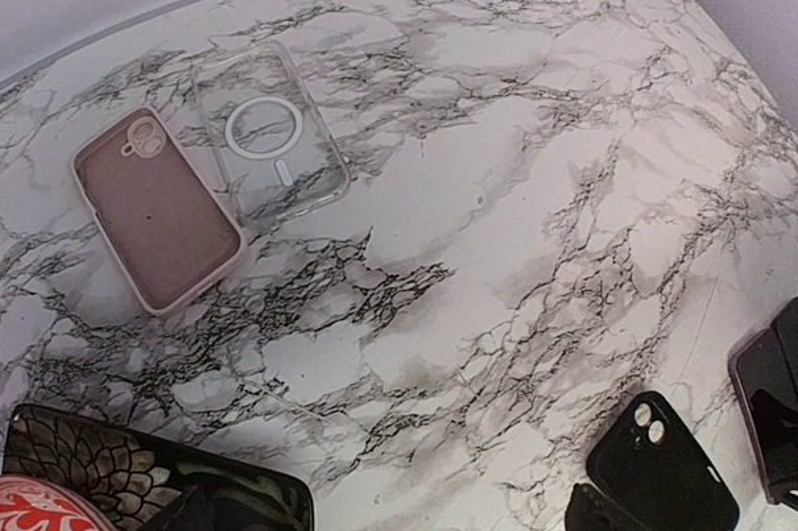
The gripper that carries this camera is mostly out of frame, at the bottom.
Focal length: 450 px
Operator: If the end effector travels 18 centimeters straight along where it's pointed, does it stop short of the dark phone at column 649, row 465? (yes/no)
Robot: no
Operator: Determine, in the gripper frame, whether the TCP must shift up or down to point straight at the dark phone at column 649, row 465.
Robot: down
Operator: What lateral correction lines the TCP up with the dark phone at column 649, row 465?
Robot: right: 18 centimeters
